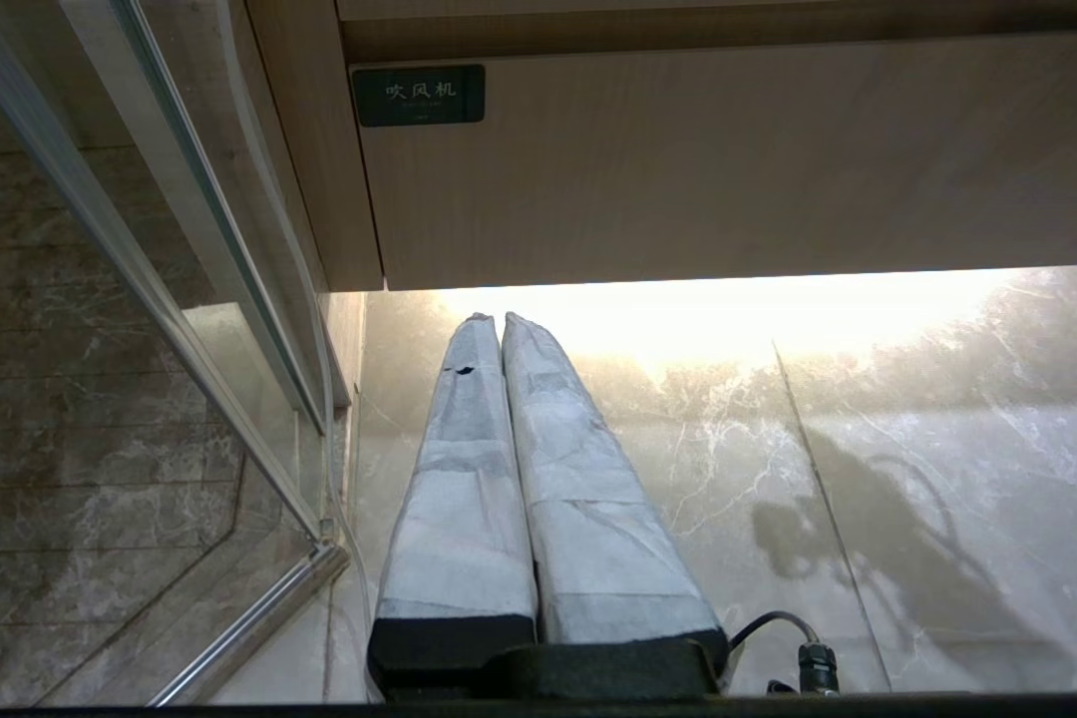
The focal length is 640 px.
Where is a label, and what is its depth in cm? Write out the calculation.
Location: (407, 96)
Edge pixels: (354, 98), (484, 93)
Span in pixels = sqrt((484 - 354)^2 + (98 - 93)^2) = 130 px
Real span: about 9.3 cm
Depth = focal length * real span / span in pixels = 640 * 9.3 / 130 = 45.8 cm
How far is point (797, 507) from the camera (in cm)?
66.9
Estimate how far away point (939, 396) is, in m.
0.73
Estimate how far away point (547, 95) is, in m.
0.46
